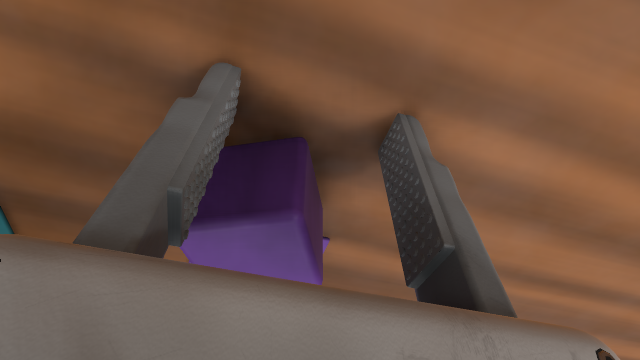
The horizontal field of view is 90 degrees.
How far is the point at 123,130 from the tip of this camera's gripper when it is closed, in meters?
0.087

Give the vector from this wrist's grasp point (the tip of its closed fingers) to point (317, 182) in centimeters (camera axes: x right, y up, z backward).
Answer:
(0.0, -3.4, -2.1)

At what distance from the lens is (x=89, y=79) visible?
0.128 meters

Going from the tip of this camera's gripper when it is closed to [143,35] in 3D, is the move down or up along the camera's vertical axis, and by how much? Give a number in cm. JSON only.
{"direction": "up", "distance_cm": 2.0}

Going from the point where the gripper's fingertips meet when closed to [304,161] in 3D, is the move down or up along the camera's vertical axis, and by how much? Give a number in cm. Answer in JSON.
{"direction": "down", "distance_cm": 2.5}

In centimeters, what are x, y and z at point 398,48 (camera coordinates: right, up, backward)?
(2.9, 4.9, -11.9)

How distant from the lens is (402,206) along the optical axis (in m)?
0.113

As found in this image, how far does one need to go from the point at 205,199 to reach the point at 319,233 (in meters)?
0.053

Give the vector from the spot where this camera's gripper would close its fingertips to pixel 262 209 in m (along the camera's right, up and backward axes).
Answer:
(-0.018, -0.043, 0.031)

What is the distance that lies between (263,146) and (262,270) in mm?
52

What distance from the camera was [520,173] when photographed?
159 mm

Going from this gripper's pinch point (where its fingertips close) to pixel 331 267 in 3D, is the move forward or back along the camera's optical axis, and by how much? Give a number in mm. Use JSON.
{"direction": "forward", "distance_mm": 71}

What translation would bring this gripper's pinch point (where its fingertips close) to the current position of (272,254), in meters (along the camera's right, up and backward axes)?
(-0.016, -0.061, 0.022)

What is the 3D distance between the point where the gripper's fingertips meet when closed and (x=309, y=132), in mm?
12

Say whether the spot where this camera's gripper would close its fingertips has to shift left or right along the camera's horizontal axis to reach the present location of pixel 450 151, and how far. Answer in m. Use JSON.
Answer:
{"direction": "right", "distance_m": 0.063}

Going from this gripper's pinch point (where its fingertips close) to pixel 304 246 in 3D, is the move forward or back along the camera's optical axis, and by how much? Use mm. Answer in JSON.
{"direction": "back", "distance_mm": 25}

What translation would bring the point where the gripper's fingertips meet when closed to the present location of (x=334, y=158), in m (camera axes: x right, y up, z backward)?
(0.009, -0.023, -0.011)

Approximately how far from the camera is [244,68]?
0.125 metres

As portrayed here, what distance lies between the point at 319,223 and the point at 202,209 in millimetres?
55

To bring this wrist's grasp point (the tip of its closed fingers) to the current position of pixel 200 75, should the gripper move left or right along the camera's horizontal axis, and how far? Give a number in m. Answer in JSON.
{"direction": "left", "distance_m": 0.045}
